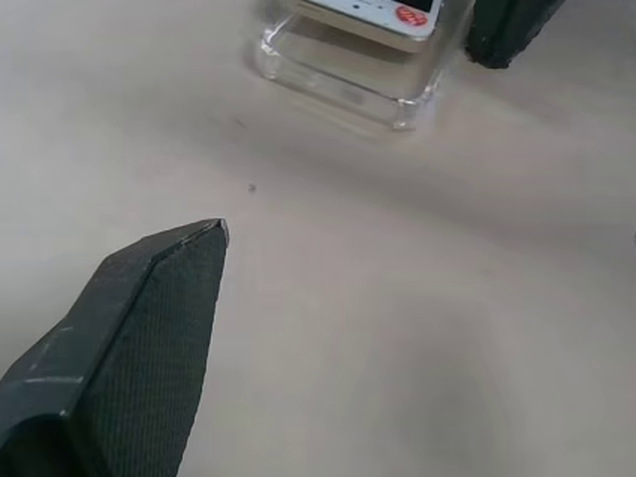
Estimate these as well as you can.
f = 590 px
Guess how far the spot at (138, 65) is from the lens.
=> 184 millimetres.
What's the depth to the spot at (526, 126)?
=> 189 millimetres.
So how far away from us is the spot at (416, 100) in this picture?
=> 191 millimetres.
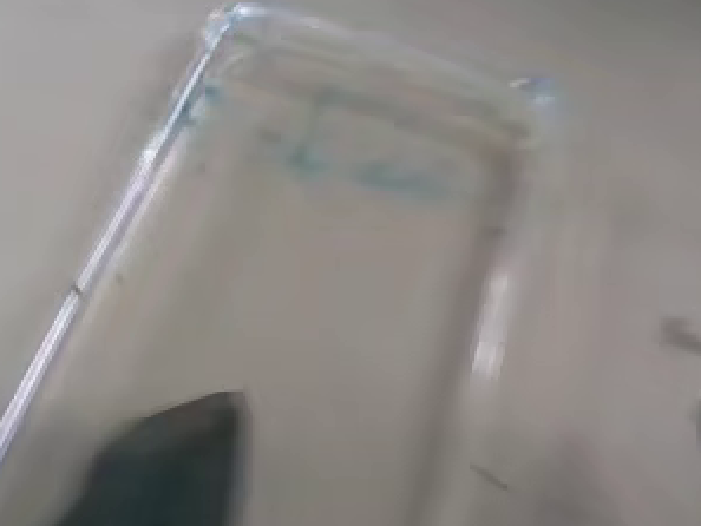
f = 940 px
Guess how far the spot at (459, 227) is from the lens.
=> 145 millimetres.
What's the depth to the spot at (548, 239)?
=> 144 millimetres.
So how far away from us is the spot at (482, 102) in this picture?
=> 159 millimetres.
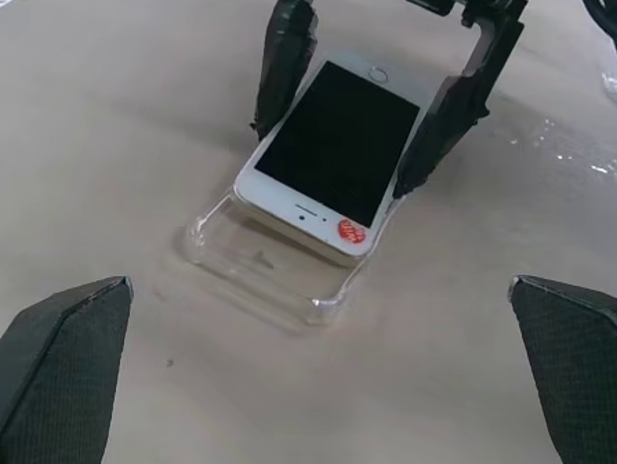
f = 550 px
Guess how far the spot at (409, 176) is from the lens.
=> 216 millimetres.
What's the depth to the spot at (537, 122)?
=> 310 millimetres.
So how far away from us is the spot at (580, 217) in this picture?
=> 254 millimetres.
